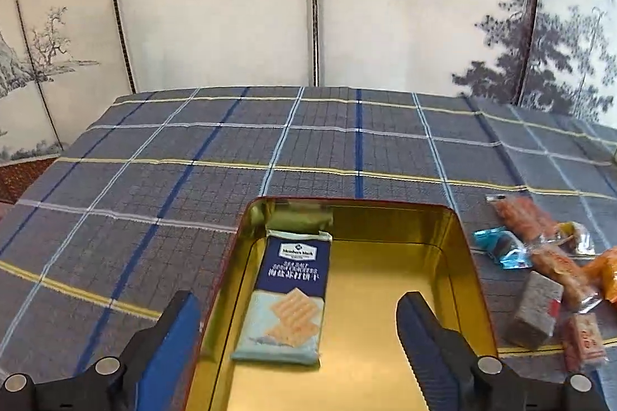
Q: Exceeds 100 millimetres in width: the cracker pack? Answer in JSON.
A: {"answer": false}
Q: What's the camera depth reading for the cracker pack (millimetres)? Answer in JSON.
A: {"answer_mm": 235}
